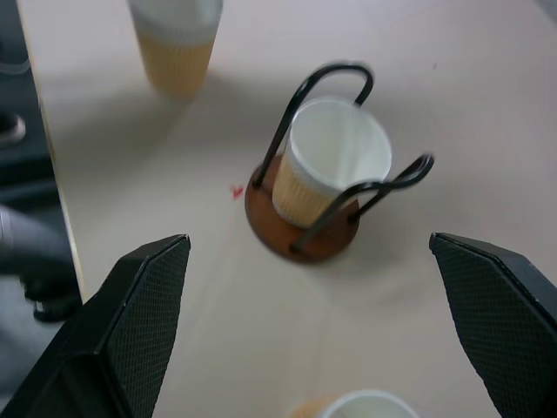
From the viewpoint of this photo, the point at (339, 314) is 28.1 cm away.
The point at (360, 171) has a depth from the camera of 24.3 cm.
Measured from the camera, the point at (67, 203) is 26.0 cm away.
